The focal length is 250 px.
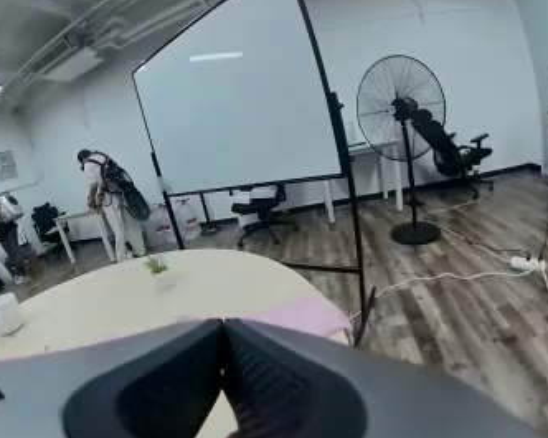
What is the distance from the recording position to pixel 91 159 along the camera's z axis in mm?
2326

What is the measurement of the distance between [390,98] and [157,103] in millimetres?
1686

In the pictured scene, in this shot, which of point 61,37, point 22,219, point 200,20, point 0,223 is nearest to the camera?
point 200,20

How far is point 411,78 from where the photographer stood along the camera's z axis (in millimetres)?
1565

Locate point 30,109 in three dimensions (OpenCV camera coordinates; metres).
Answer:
(-4.685, -2.113, 3.151)

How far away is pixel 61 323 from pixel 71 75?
406.7cm

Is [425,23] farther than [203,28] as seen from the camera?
Yes

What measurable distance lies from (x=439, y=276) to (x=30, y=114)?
647.1 cm

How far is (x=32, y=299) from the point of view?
58.3cm

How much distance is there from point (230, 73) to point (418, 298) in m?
1.563

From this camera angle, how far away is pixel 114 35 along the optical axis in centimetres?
216.1

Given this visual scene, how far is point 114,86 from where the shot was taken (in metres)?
2.930

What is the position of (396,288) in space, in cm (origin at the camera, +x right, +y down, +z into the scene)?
(76.9, 43.1, 150.3)

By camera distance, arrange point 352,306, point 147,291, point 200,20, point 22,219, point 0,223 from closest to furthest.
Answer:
point 147,291
point 200,20
point 352,306
point 0,223
point 22,219

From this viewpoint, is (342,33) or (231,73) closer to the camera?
(231,73)

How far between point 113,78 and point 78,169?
1.730 meters

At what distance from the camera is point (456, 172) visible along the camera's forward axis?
245.0 centimetres

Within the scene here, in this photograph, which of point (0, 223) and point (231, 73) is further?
point (0, 223)

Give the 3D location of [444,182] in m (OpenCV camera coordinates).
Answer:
(2.171, -0.417, 2.919)

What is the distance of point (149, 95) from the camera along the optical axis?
129.7 centimetres

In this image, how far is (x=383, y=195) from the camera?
120.91 inches

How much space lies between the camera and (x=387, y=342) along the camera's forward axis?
3.752ft

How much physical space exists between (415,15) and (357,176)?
2.096 metres
